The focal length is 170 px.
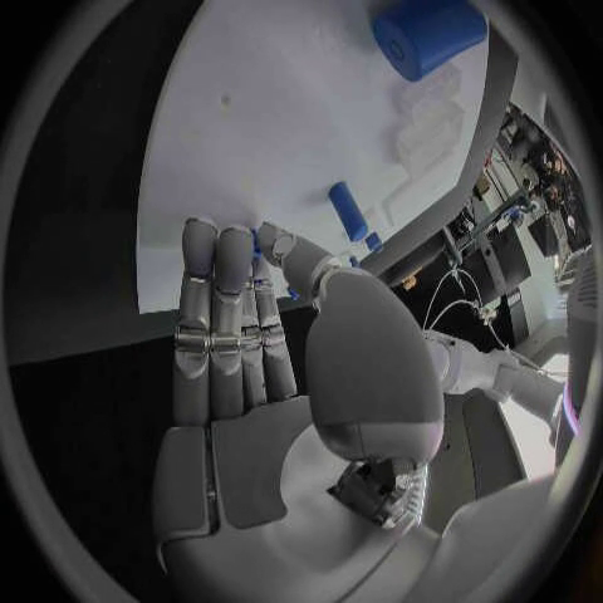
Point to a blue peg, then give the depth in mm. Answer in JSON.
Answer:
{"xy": [347, 211], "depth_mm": 112}

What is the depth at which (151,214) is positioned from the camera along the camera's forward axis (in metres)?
0.069

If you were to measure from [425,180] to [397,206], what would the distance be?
51mm

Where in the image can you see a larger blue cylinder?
(427, 33)

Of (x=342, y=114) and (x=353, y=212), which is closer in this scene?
(x=342, y=114)

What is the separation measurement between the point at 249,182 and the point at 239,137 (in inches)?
1.06

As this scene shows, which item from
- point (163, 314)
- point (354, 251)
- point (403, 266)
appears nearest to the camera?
point (163, 314)

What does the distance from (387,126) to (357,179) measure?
0.047 m

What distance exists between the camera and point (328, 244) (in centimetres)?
21.9

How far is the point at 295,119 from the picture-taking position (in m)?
0.068

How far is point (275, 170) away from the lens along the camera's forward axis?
9.0 cm

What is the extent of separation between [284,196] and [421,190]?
21.5 centimetres

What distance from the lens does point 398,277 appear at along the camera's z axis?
1274 mm

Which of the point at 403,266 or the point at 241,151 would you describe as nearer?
the point at 241,151

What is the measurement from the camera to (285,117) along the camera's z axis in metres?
0.065

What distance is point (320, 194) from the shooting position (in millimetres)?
126

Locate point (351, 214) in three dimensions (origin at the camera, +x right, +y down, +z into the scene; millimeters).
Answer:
(39, -50, 111)

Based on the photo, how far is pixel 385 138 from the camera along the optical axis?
0.326 ft

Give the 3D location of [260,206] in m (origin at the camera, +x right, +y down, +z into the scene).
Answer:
(-0.025, -0.053, 0.110)
